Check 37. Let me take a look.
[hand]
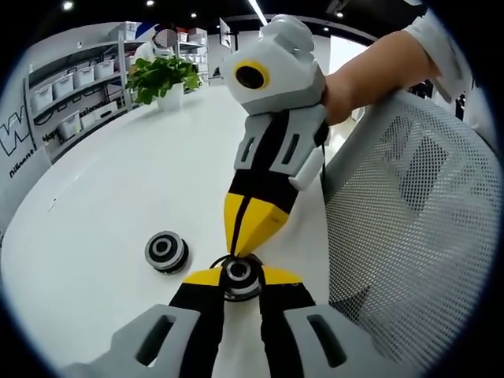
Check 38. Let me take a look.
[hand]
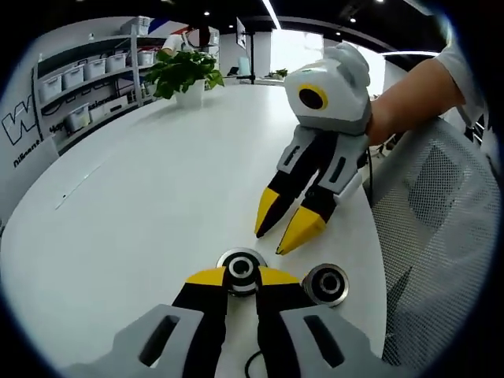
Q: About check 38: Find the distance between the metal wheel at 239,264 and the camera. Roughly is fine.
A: 13cm
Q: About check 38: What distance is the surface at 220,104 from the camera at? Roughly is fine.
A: 67cm
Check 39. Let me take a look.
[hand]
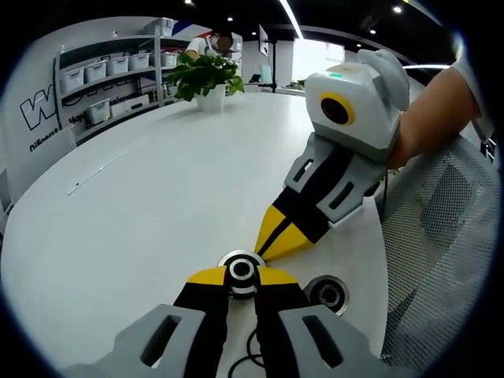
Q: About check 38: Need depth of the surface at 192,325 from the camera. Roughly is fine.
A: 4cm
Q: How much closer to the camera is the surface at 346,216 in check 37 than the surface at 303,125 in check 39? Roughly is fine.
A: 33cm
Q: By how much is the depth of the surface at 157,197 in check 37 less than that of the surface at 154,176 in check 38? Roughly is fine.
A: 3cm
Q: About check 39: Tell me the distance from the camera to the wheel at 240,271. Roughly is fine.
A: 12cm
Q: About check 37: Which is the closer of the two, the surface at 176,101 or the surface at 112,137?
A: The surface at 112,137
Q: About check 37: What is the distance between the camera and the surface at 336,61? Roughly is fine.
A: 338cm
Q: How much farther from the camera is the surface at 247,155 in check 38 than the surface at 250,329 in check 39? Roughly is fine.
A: 20cm
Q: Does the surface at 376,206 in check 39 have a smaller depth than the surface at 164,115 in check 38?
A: Yes
